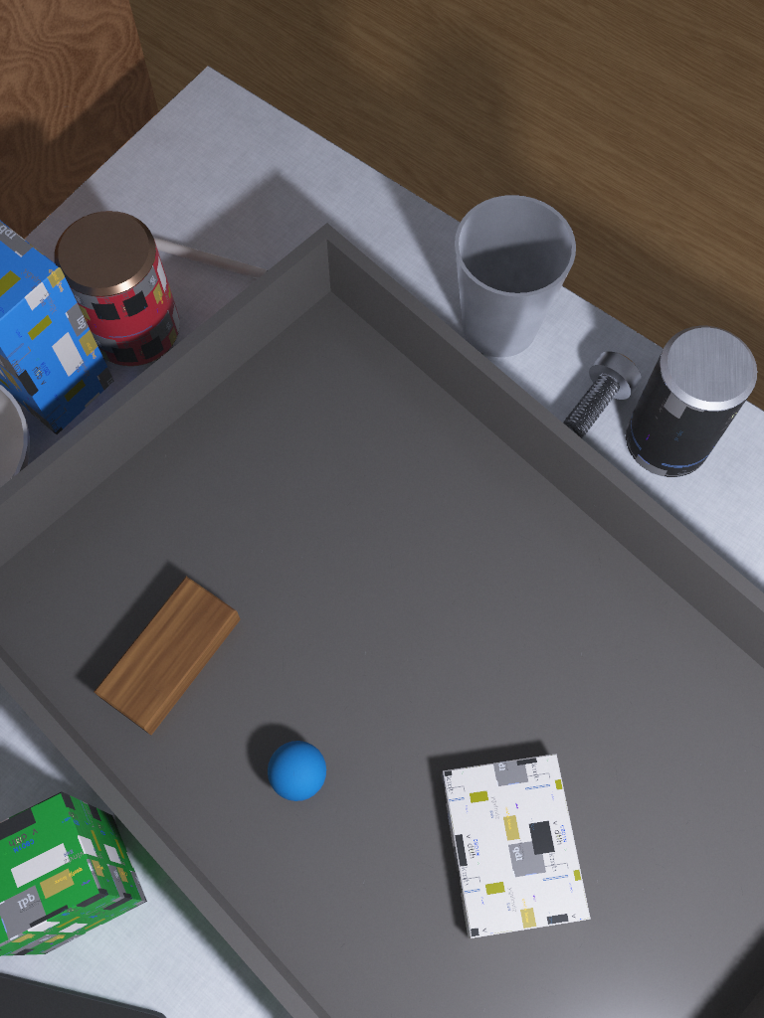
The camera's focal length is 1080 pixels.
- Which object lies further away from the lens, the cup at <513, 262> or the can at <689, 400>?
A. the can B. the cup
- B
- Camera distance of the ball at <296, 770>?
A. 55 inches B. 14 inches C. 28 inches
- C
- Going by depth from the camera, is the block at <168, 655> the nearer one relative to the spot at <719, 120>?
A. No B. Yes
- B
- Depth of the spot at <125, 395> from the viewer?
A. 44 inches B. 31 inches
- B
